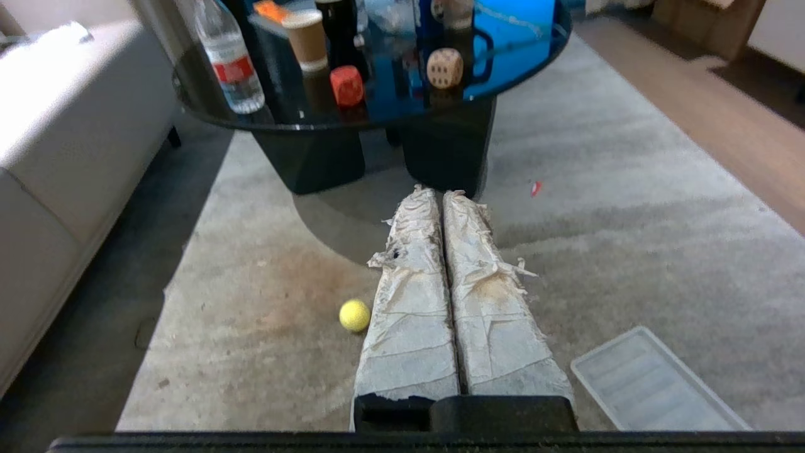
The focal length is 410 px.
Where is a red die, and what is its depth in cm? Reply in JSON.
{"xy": [344, 76], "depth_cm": 67.8}
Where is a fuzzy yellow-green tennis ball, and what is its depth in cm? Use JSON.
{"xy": [353, 315], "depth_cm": 85.6}
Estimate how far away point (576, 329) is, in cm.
82.3
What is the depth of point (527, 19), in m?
0.891
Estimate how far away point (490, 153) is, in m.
1.284
